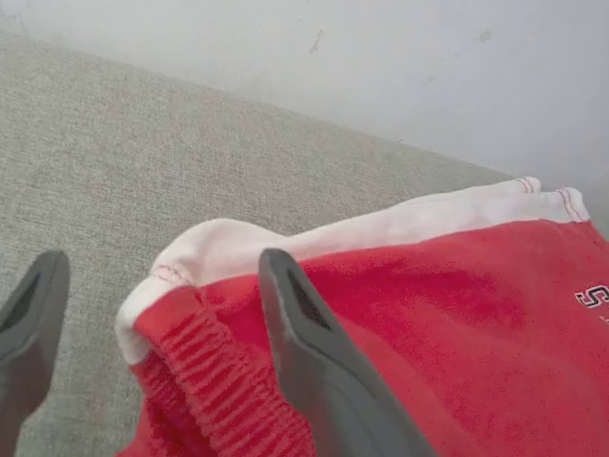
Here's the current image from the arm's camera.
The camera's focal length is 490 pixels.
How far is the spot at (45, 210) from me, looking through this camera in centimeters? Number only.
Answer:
15.6
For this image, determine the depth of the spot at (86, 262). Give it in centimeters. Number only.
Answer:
14.9
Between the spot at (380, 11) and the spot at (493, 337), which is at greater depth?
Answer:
spot at (380, 11)
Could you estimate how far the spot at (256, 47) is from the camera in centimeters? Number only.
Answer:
40.7
